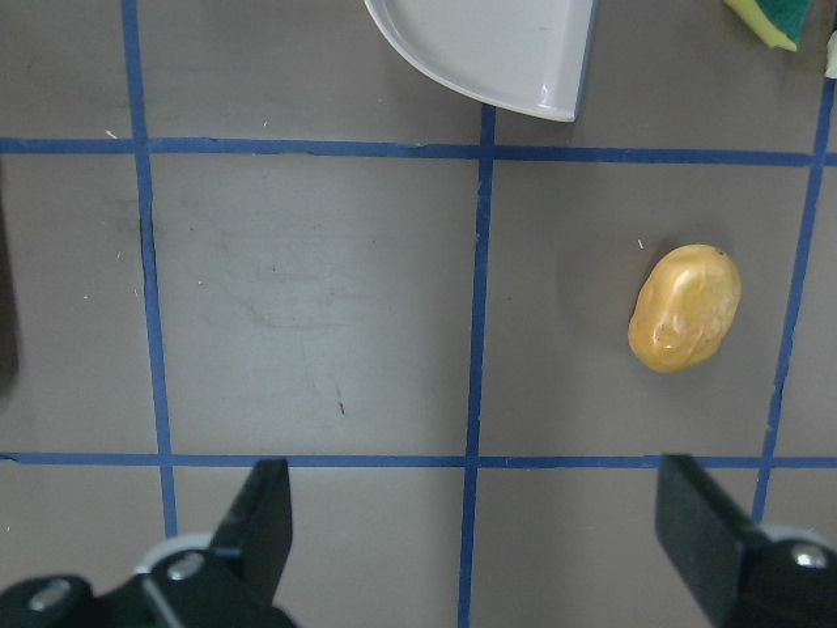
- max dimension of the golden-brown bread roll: 9.2 centimeters
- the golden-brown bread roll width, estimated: 6.3 centimeters
